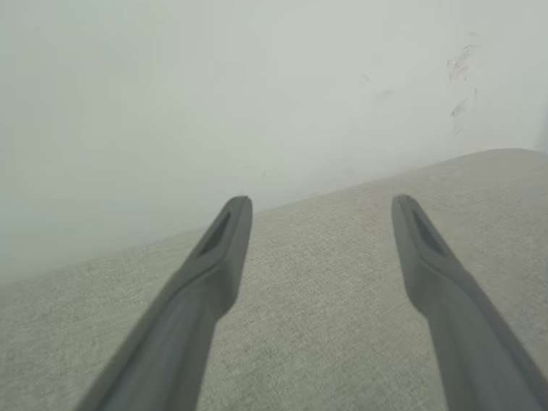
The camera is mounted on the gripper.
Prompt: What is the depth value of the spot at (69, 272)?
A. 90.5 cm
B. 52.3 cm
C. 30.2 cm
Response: C. 30.2 cm

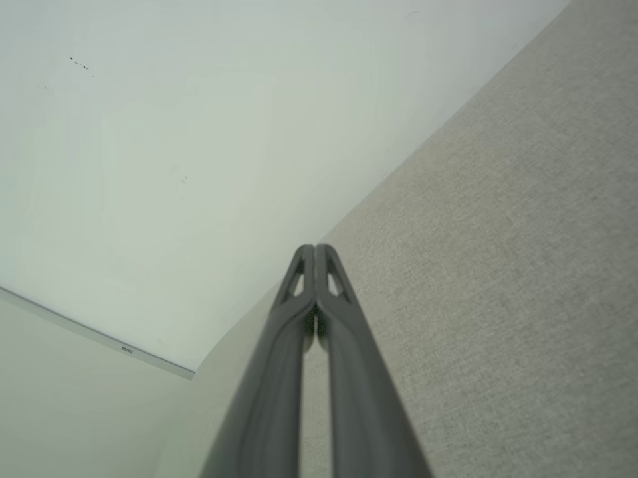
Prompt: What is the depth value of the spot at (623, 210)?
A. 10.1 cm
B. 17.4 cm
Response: B. 17.4 cm

